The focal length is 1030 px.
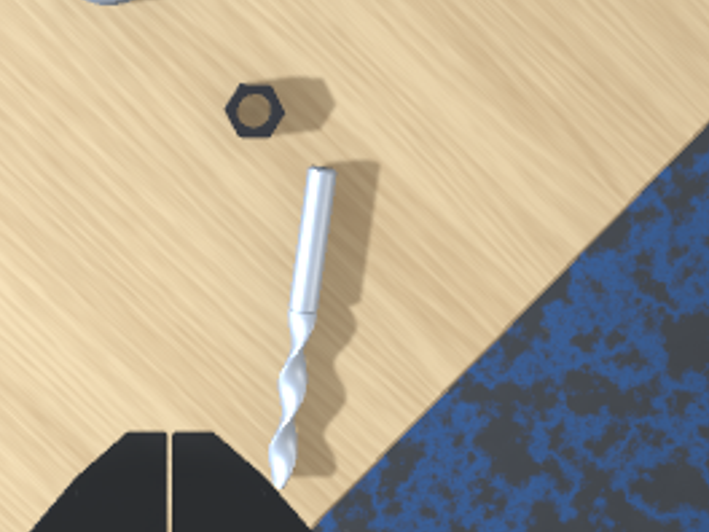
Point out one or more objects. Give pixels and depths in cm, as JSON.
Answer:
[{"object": "nut", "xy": [272, 116], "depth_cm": 37.0}]

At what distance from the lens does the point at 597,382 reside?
1.435 m

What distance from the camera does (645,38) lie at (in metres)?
0.396

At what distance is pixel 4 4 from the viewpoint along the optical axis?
0.355 meters

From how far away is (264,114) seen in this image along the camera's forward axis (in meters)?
0.379

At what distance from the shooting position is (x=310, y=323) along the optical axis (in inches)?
15.33
